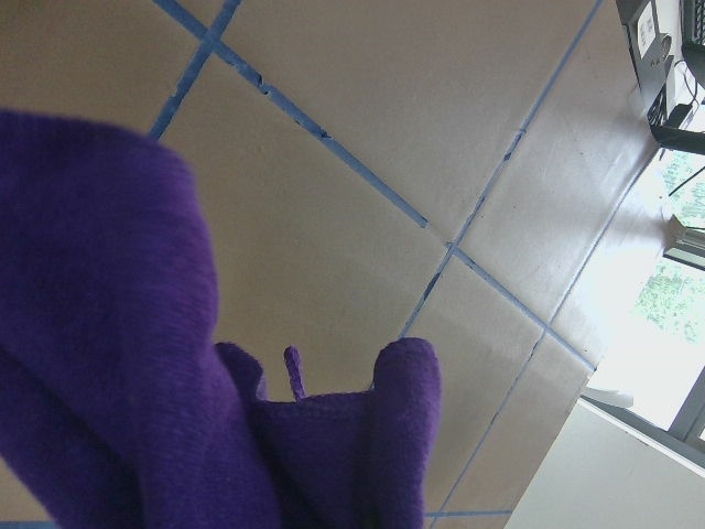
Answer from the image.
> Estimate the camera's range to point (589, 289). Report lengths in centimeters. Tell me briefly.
Point (589, 289) sits 102.4 cm from the camera.
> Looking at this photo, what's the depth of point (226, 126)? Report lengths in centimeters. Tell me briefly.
The range from the camera to point (226, 126) is 39.2 cm.
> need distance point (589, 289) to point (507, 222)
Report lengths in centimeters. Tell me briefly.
Measured in 3D, the distance from point (589, 289) to point (507, 222) is 41.6 cm.
